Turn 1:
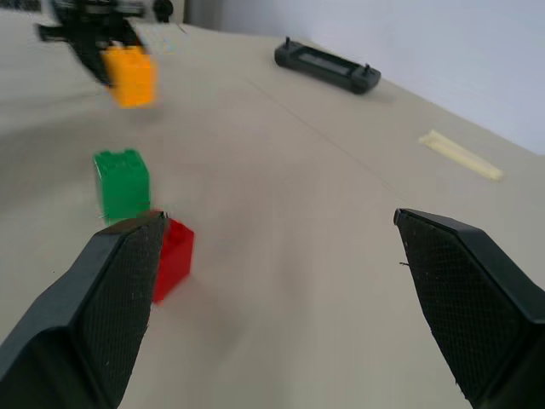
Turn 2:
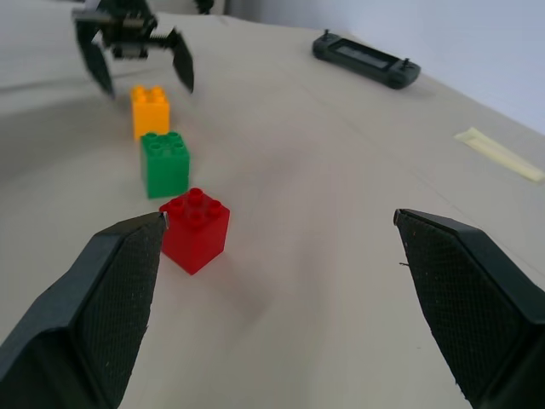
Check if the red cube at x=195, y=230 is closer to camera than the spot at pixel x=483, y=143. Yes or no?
yes
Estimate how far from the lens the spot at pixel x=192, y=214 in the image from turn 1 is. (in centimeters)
26.2 centimeters or so.
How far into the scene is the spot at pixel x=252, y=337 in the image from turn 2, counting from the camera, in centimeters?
Roughly 18.8 centimeters from the viewpoint.
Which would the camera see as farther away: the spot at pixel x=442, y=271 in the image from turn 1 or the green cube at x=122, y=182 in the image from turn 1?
Probably the green cube at x=122, y=182 in the image from turn 1.
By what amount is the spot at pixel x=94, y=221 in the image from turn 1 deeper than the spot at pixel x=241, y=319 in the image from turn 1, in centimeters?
3.8 centimeters more distance.
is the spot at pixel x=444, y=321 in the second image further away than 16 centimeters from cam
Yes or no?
no
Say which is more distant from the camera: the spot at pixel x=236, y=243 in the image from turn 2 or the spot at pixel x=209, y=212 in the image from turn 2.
The spot at pixel x=236, y=243 in the image from turn 2 is further.
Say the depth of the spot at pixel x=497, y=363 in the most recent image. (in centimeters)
6.2 centimeters or so.
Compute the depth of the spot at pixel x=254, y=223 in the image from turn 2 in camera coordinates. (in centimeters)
26.0 centimeters or so.
